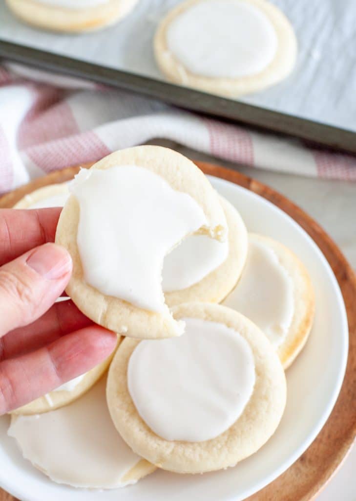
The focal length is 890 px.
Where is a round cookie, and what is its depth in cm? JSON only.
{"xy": [118, 307], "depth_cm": 33.6}
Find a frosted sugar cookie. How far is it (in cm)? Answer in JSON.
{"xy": [133, 234], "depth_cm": 33.3}
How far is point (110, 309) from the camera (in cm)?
33.6
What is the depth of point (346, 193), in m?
0.490
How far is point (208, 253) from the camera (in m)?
0.401
